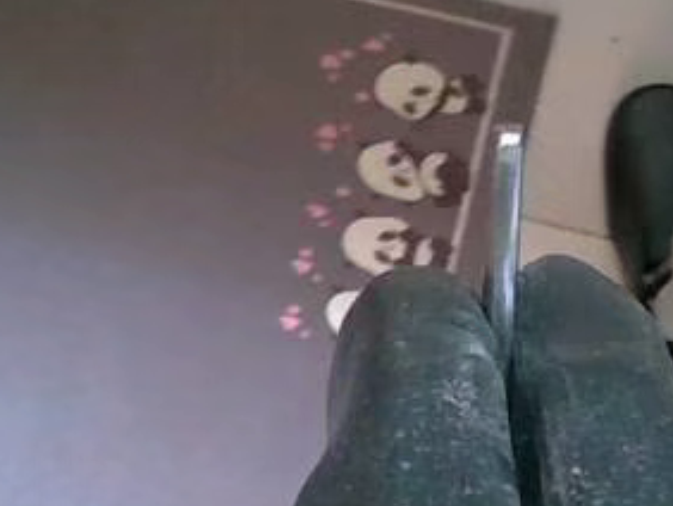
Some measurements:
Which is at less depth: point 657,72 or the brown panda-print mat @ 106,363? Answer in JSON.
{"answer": "point 657,72"}

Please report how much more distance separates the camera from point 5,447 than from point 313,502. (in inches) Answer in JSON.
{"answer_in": 25.9}

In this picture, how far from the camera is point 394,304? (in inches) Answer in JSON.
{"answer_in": 3.3}

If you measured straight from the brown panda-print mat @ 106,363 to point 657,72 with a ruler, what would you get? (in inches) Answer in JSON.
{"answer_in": 16.8}

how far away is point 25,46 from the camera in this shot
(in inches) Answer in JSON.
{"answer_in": 26.3}

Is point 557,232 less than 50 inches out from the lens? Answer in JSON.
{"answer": true}

